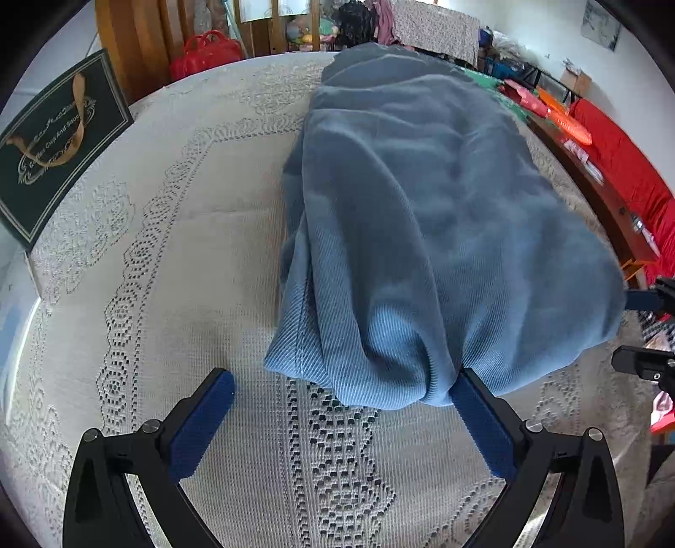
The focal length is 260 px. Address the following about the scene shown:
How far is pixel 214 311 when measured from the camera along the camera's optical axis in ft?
0.403

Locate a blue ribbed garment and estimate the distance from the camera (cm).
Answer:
[422, 211], 13.8 cm

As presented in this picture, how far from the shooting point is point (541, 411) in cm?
10.4

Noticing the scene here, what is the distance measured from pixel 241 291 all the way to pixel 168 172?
14.8 cm

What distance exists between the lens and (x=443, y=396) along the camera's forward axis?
0.097 m

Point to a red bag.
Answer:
(207, 53)

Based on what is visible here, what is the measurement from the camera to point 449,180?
5.92 inches

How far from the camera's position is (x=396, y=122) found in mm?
170

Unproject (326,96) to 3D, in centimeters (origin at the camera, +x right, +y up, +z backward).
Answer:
(-1.1, 18.4, -19.9)

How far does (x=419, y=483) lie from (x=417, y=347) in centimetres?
6.7

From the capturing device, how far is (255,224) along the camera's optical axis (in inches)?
5.81

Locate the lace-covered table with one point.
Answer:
(169,295)

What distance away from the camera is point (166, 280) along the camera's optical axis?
0.423ft

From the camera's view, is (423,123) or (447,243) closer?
(447,243)

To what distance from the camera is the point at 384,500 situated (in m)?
0.087

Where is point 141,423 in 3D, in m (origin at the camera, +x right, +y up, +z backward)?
(-0.104, -0.071, -0.093)

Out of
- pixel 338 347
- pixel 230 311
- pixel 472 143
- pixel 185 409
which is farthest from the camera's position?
pixel 472 143

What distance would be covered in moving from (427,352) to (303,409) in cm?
5.8

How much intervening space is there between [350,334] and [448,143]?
0.549 ft

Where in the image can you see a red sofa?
[625,169]
